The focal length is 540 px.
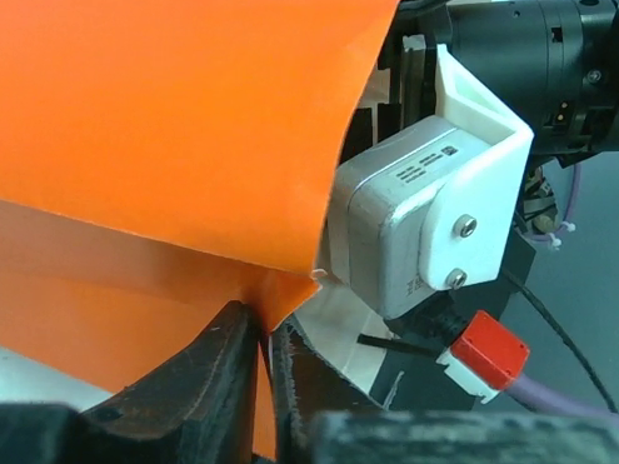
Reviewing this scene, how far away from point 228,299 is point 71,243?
4.8cm

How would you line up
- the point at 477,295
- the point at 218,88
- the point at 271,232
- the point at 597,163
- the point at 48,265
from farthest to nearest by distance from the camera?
the point at 597,163
the point at 477,295
the point at 48,265
the point at 218,88
the point at 271,232

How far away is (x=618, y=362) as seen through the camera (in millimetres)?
550

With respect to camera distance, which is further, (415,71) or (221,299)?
(415,71)

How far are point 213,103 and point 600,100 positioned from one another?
137 mm

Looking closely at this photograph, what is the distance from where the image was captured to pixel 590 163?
64.5 cm

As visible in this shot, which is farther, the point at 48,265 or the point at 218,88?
the point at 48,265

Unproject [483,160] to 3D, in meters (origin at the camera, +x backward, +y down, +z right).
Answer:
(-0.133, -0.017, 0.042)

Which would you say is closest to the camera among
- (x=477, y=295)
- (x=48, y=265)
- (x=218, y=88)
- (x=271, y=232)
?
(x=271, y=232)

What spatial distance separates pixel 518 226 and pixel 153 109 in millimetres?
472

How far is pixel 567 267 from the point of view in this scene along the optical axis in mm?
558

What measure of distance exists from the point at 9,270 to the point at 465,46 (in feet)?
0.57

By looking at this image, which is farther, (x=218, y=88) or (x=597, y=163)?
(x=597, y=163)

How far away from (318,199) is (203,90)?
46 millimetres

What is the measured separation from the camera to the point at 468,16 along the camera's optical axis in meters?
0.19

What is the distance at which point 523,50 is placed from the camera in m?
0.19

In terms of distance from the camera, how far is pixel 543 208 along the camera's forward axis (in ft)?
1.83

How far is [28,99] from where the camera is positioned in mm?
145

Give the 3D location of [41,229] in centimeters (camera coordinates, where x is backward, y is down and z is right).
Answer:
(-14.5, -0.1, -7.4)

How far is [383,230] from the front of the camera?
0.419 feet

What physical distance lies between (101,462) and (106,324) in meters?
0.14

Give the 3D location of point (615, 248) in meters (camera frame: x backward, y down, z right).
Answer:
(-0.613, 0.018, 0.338)

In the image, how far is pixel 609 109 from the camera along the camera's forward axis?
0.630ft
